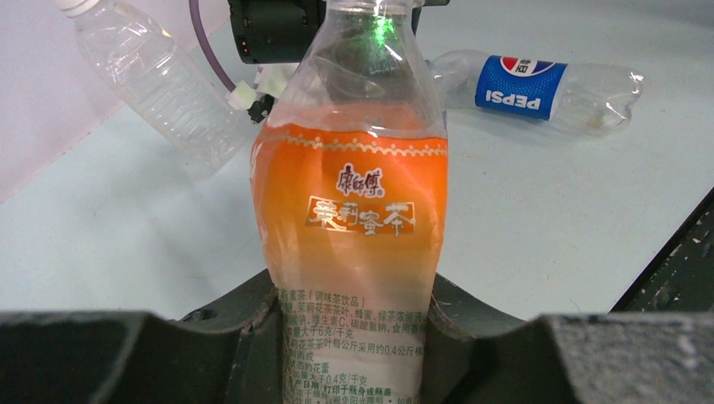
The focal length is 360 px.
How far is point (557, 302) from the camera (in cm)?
30.7
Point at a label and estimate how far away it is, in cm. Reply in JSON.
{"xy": [516, 87], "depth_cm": 35.7}
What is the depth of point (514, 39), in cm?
44.8
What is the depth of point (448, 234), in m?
0.359
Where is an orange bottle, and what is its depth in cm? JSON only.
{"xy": [350, 153], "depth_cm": 7.8}
